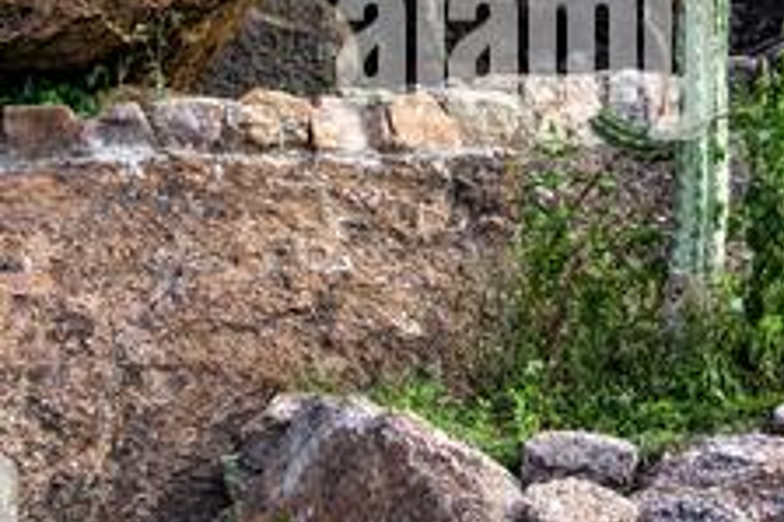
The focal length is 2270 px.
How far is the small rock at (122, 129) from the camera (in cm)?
672.7
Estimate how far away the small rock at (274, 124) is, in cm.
682.4
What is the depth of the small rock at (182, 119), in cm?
674.2
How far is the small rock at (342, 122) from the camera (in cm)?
696.5
